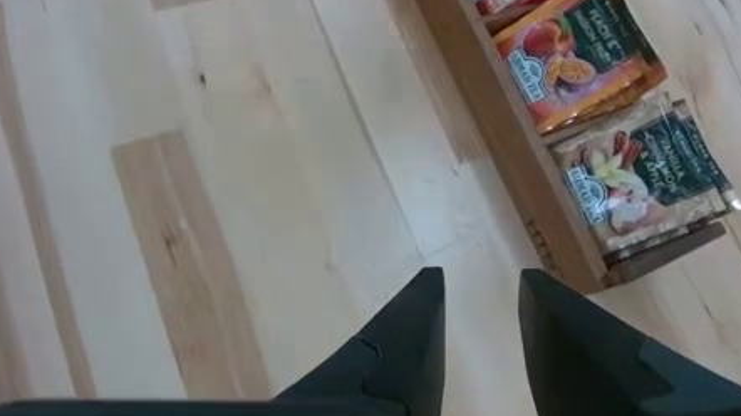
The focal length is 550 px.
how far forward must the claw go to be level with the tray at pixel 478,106 226 millimeters
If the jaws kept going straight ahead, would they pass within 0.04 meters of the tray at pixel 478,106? Yep
